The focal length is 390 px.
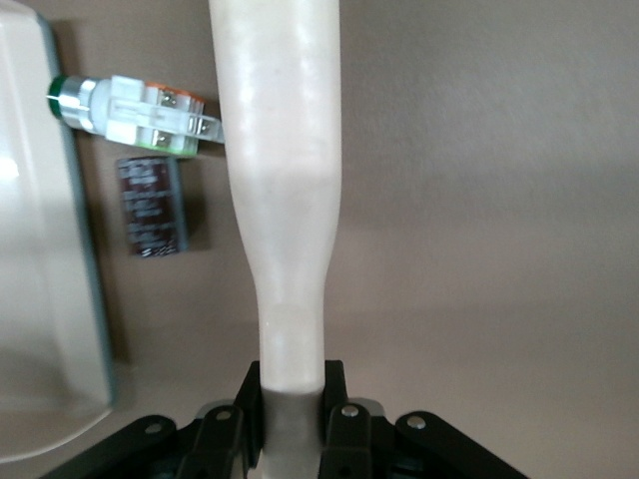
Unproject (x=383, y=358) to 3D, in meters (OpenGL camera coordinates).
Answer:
(0.037, -0.070, -0.228)

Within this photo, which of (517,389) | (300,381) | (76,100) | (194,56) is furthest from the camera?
(517,389)

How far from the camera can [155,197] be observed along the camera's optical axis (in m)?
0.20

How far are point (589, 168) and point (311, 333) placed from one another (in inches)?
6.86

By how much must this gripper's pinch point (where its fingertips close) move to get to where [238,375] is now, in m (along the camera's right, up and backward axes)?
(-0.041, -0.023, -0.074)

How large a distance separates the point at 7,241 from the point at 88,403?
0.11m

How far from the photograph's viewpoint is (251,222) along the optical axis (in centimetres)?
12.8

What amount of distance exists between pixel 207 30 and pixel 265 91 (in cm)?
11.2

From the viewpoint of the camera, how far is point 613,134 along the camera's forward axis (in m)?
0.20

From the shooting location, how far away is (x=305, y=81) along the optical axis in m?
0.12

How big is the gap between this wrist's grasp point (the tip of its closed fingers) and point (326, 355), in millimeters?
69

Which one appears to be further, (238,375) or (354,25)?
(238,375)

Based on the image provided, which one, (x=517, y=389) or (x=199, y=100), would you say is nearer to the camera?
(x=199, y=100)

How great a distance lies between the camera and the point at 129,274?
0.23 meters

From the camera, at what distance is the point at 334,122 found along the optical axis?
12.7 centimetres

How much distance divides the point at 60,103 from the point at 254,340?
0.525ft

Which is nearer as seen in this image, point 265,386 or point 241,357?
point 265,386

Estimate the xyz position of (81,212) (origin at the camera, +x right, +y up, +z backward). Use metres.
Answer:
(-0.136, 0.016, -0.216)

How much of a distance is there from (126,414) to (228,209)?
0.497 feet

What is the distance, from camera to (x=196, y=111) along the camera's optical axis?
7.36 inches

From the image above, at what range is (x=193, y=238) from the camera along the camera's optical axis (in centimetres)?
22.1

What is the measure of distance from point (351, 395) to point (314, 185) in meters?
0.16

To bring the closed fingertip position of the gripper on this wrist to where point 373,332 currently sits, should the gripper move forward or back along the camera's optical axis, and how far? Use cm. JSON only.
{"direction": "forward", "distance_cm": 6.2}

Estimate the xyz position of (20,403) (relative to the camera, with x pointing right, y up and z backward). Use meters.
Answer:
(-0.185, -0.100, -0.235)

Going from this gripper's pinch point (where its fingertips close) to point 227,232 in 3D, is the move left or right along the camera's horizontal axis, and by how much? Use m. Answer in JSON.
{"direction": "left", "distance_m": 0.043}

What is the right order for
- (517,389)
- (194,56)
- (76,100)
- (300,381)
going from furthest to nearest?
(517,389), (194,56), (76,100), (300,381)

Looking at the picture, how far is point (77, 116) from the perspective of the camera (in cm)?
18.5
